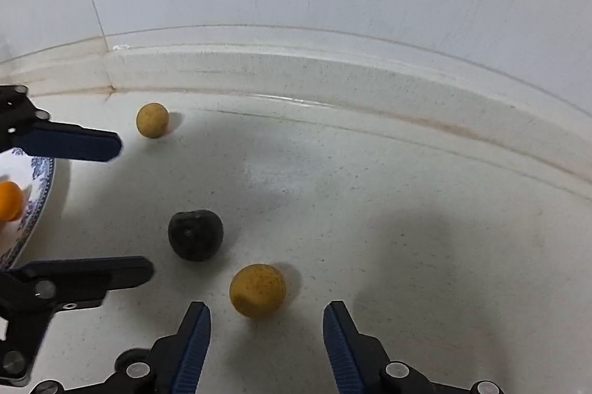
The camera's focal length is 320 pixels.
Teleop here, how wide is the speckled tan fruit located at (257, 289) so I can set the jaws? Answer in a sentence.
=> I'd estimate 0.026 m.
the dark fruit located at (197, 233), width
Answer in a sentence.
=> My estimate is 0.029 m.
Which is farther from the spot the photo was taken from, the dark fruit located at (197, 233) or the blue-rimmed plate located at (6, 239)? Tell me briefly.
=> Farther: the blue-rimmed plate
